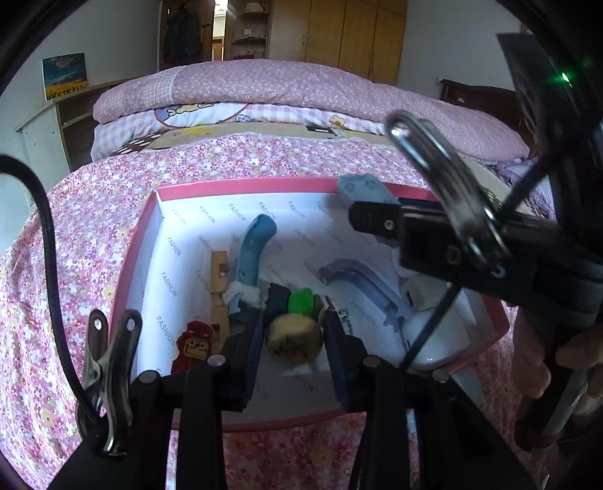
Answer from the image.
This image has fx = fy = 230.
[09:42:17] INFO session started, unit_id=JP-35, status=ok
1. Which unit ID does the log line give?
JP-35
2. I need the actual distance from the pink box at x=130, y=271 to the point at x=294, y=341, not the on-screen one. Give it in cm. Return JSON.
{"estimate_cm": 11.2}
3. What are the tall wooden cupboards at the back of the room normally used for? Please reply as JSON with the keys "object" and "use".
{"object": "wooden cupboards", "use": "storing clothes and household items"}
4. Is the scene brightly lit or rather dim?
Rather dim indoor light
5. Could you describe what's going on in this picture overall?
A black gripper is reaching over a white-lined box with a pink rim that holds an assortment of small objects, including blue, brown and green ones. The box rests on a pink floral cover in a bedroom, with bedding and wooden cupboards behind it. Part of a hand and more black equipment show on the right.
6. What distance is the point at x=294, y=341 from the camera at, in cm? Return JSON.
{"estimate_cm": 11.0}
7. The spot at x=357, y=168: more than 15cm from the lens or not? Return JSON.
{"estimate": true}
